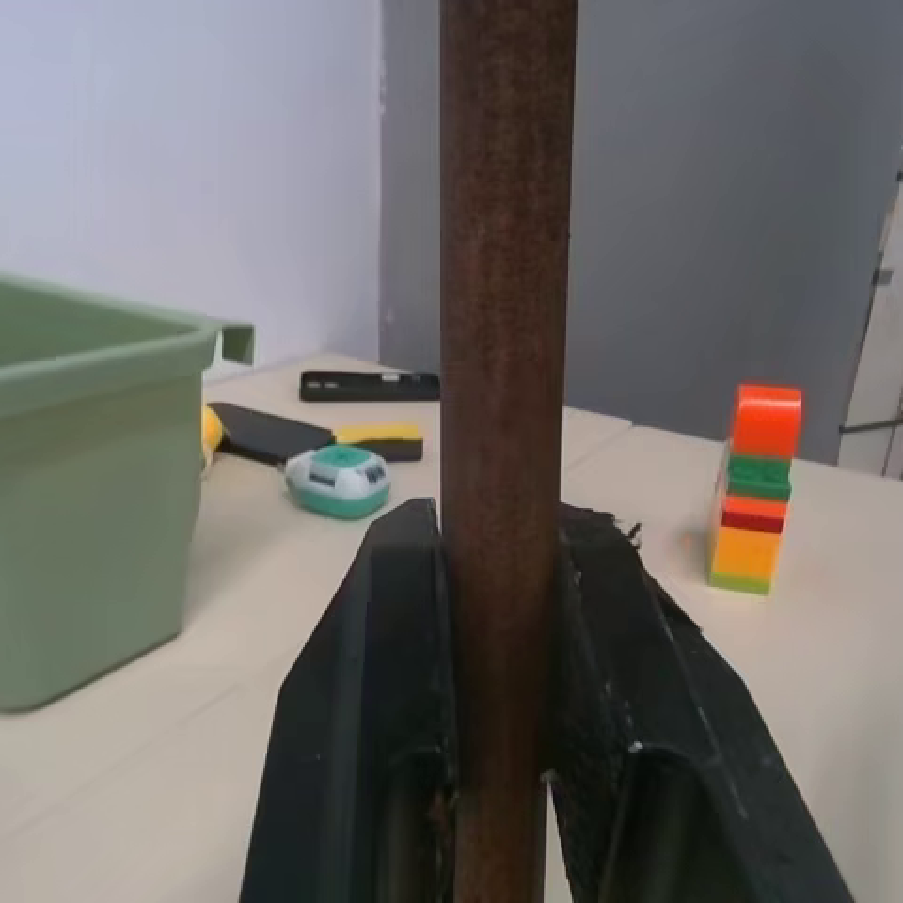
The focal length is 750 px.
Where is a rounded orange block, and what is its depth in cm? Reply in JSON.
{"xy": [766, 427], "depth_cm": 38.4}
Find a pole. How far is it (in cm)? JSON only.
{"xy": [506, 47], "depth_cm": 6.3}
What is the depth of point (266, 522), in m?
0.470
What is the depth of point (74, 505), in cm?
28.1
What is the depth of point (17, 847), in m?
0.241
